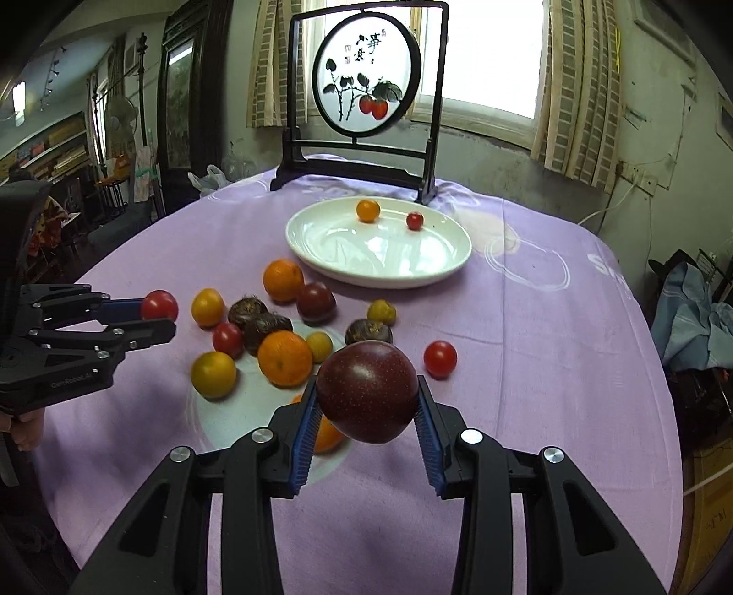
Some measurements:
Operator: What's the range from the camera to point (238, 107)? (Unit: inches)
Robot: The depth is 46.0 in.
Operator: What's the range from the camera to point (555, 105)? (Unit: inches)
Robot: The depth is 21.5 in.
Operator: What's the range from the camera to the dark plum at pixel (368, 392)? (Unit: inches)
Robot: The depth is 3.7 in.
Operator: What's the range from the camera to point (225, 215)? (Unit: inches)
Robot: The depth is 18.0 in.
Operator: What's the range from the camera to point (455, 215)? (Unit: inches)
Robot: The depth is 19.2 in.
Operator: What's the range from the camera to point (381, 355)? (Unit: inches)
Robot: The depth is 4.1 in.
